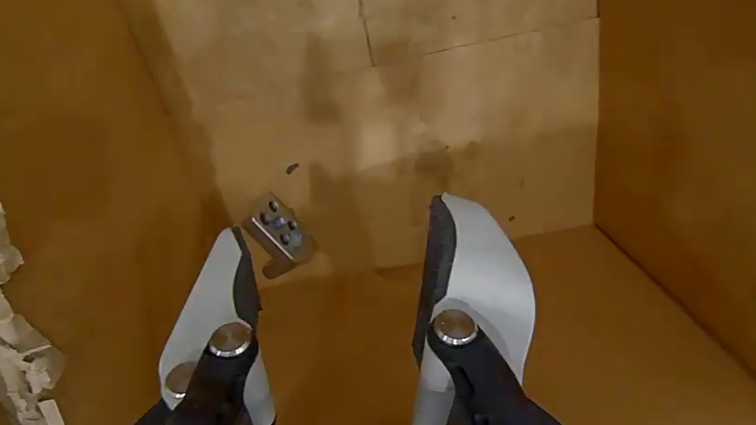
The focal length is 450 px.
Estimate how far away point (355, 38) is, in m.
0.213
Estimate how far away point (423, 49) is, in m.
0.217
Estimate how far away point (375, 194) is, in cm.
25.0
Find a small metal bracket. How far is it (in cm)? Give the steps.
Position in the image: (283, 231)
Edge pixels: (256, 202), (294, 268)
Size in the image = √((294 - 256)² + (268 - 202)²) = 76 px
Real size ≈ 4.4 cm
Distance = focal length · real size / size in the image = 450 · 4.4 / 76 = 26.1 cm
